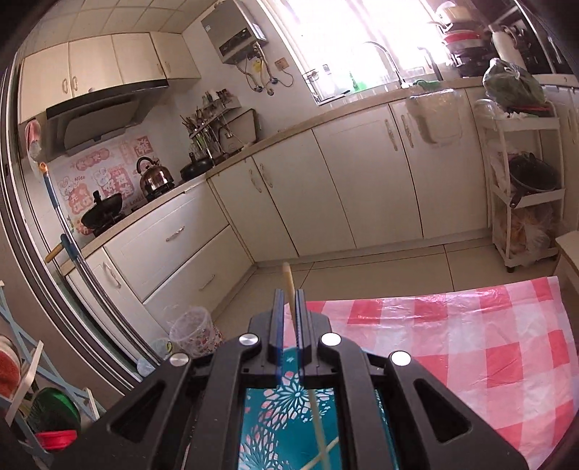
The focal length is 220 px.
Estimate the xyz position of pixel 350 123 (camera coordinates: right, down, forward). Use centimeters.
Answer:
(26.0, -50.9, 83.7)

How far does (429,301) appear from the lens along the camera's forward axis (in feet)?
0.965

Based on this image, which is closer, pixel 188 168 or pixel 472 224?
pixel 472 224

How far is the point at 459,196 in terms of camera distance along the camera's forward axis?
76.8cm

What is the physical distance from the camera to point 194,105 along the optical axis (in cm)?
156.5

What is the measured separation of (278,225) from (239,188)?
0.317 metres

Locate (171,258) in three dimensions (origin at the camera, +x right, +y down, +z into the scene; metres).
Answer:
(-0.619, 0.085, 1.055)

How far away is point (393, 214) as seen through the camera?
97.5 centimetres

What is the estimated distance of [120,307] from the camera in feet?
2.505

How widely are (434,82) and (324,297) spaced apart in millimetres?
1113

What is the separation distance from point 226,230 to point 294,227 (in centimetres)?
45.4

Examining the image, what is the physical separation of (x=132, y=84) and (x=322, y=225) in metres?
1.500

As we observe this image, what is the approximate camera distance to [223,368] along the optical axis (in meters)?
0.062

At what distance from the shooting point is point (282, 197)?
1186mm

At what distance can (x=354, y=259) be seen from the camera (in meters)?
1.224

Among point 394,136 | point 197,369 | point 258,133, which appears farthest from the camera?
point 258,133

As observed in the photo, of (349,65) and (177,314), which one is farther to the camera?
(349,65)

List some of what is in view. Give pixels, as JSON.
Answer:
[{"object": "basket", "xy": [290, 409]}, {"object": "white rack", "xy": [529, 197]}]
